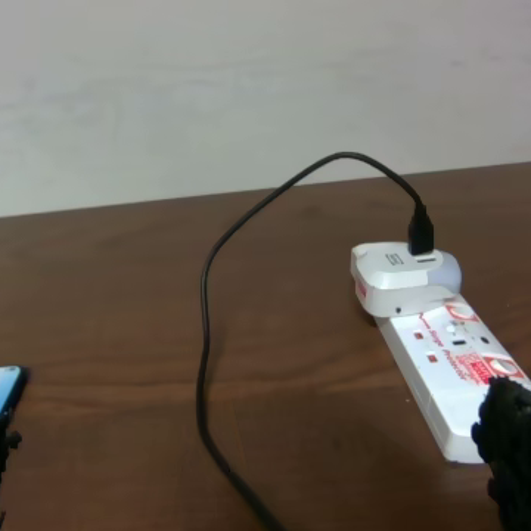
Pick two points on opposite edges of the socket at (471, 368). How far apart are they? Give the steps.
Physical size ≈ 6.7 cm
Opposite edges: (414, 398), (507, 351)
Size in pixels = √((507 − 414)² + (398 − 351)²) = 104 px
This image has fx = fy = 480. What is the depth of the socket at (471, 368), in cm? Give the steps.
Depth = focal length × physical size / size in pixels = 480 × 6.7 / 104 = 30.9 cm
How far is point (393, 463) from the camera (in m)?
0.27
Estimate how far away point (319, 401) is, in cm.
31.0
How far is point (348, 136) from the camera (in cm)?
57.7
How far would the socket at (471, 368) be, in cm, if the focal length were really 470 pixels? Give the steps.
Depth = focal length × physical size / size in pixels = 470 × 6.7 / 104 = 30.3 cm
